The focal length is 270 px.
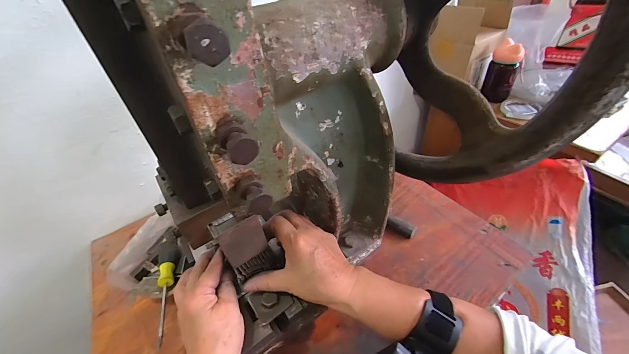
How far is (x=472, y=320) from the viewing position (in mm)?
265

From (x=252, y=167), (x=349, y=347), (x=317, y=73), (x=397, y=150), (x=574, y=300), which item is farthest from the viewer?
(x=574, y=300)

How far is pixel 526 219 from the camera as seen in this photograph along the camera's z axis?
65.2 centimetres

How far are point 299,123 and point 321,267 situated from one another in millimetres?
152

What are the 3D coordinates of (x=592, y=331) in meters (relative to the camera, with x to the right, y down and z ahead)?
(0.602, 0.335, 0.594)

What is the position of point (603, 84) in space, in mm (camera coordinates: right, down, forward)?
(203, -65, 192)

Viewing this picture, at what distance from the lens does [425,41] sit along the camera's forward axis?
0.30m

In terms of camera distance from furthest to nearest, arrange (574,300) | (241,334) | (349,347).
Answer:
(574,300) > (349,347) > (241,334)

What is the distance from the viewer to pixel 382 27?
259mm

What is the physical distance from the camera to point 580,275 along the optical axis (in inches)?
24.13

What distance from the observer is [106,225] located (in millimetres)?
559

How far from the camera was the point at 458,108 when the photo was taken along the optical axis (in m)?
0.30

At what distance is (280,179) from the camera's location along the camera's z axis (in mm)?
214

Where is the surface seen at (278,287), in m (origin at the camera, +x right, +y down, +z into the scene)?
(-0.038, 0.118, 0.292)

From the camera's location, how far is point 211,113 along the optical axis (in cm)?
15.7

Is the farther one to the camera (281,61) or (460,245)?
(460,245)

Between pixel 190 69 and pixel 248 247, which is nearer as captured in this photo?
pixel 190 69

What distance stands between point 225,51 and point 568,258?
829mm

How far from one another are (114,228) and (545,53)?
117.4 cm

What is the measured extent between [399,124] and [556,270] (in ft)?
2.13

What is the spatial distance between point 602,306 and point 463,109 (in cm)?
102.3

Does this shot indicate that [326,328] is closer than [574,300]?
Yes

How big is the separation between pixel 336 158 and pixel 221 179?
8.20 inches
